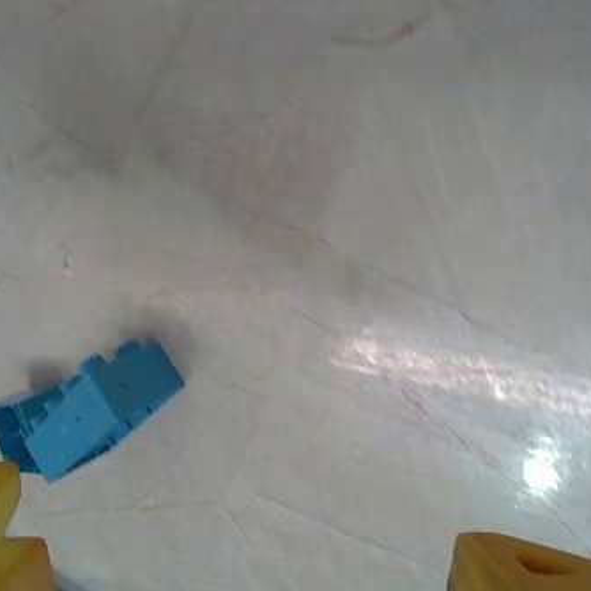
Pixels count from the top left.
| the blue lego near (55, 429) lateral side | left |
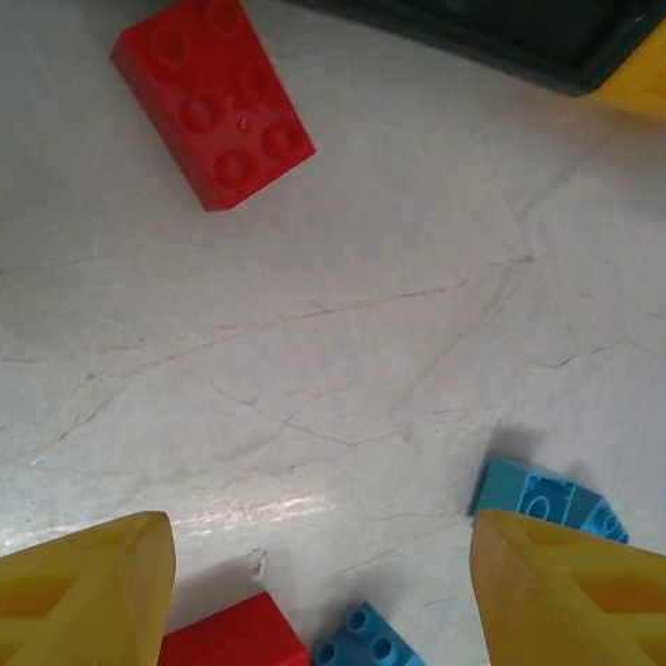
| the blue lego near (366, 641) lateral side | right |
